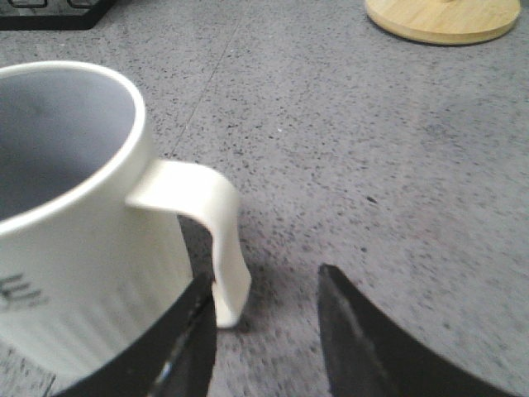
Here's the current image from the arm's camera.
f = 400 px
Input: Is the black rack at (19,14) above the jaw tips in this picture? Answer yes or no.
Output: Yes.
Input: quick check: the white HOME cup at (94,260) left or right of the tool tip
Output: Left.
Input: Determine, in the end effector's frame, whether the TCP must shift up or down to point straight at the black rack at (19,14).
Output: Up.
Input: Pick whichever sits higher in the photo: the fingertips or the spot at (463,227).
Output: The spot at (463,227).
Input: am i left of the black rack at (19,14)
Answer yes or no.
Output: No.
